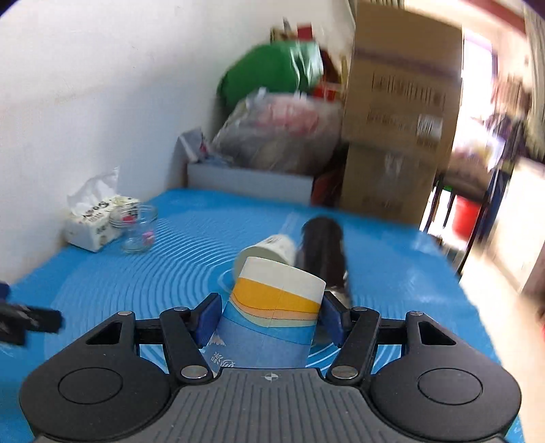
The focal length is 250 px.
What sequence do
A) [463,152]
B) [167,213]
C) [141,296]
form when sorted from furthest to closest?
[463,152] > [167,213] > [141,296]

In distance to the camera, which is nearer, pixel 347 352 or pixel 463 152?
pixel 347 352

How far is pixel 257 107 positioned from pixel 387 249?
0.51 meters

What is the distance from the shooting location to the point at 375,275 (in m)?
0.35

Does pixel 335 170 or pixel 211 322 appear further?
pixel 335 170

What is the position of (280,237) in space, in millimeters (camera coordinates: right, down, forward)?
(10, -3, 325)

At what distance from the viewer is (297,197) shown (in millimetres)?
601

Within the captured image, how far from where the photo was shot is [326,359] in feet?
0.71

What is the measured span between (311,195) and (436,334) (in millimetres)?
540

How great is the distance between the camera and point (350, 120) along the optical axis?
0.48m

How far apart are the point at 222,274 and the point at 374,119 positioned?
42.9 cm

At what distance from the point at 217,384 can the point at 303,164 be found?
0.62m

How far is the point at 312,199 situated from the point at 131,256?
0.42 metres

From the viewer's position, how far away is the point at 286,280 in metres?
0.12

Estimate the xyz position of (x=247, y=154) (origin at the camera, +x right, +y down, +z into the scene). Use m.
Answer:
(-0.066, -0.222, 0.638)

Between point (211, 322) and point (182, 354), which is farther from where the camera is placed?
point (211, 322)

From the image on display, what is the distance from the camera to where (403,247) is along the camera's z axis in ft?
1.46

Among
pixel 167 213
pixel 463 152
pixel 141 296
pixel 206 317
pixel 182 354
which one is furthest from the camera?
pixel 463 152

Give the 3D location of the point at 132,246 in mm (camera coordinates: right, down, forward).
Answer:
(-210, 10, 340)

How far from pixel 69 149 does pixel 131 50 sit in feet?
0.81

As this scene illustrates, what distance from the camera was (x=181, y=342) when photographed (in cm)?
7.1

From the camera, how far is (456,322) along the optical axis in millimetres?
260

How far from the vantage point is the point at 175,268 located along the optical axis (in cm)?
32.8
